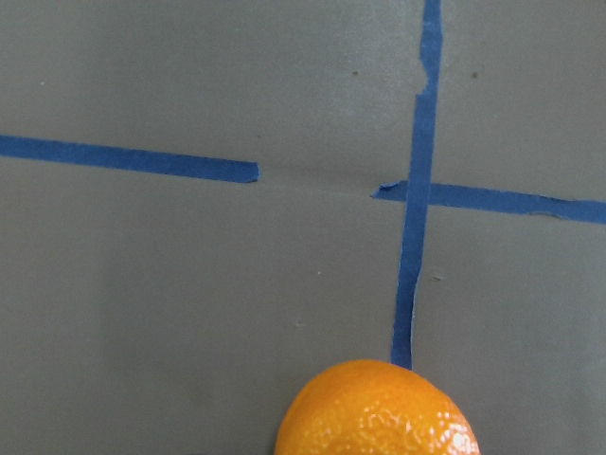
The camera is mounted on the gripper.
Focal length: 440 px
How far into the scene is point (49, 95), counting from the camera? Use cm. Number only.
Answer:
20.3
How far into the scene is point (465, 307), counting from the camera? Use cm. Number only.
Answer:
19.4
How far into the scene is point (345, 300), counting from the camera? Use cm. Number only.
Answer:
19.4
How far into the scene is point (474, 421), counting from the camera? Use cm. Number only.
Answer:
19.0
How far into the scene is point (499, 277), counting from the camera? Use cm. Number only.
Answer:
19.5
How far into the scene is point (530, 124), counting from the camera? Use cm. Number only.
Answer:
20.2
